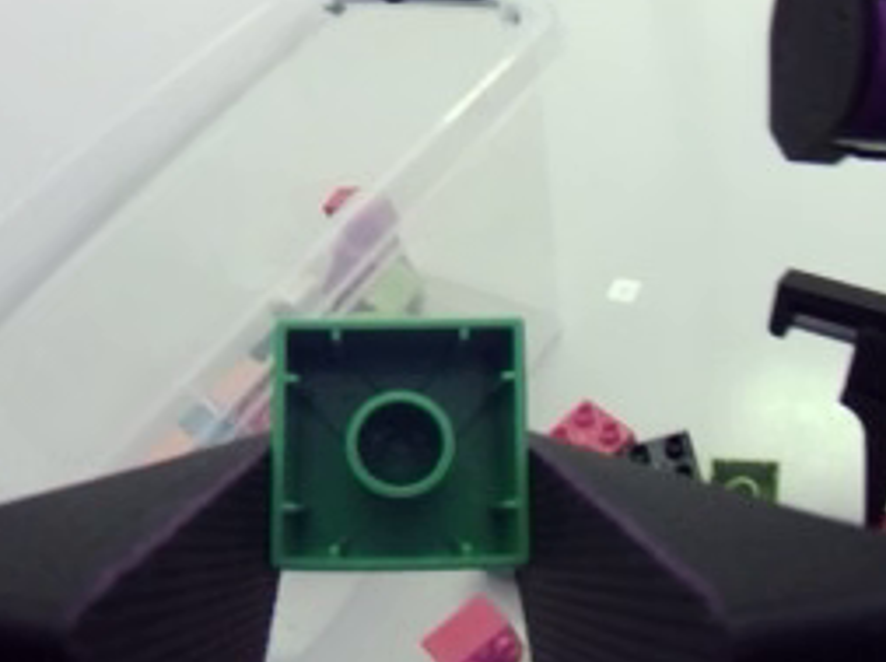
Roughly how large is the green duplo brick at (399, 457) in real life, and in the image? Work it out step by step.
Real size ≈ 3.2 cm
Opposite edges: (399, 320), (399, 569)
Apparent size = 569 - 320 = 249 px
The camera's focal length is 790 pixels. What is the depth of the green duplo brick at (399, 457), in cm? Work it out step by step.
Depth = focal length · real size / apparent size = 790 · 3.2 / 249 = 10.2 cm
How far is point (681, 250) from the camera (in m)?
0.43
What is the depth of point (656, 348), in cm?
38.8
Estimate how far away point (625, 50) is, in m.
0.61
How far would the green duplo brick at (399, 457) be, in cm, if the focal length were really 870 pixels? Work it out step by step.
Depth = focal length · real size / apparent size = 870 · 3.2 / 249 = 11.2 cm
